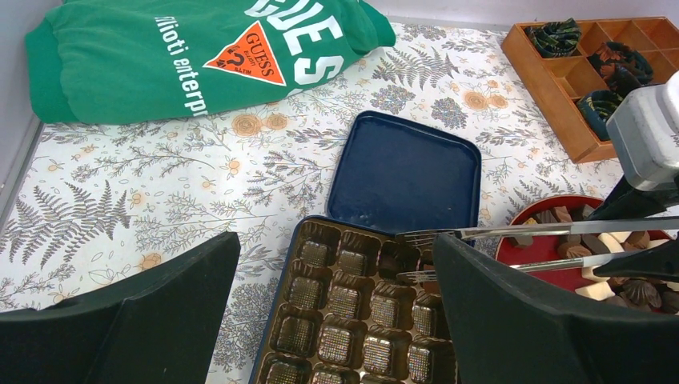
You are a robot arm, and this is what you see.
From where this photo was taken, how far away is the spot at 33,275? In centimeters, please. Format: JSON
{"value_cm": 34.4}
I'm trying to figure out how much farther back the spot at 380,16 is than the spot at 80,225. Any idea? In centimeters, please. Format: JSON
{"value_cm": 14.0}
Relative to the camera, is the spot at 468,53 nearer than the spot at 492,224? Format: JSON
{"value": false}
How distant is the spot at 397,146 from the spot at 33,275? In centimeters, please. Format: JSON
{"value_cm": 44.0}
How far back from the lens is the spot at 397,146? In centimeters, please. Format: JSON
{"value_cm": 48.2}
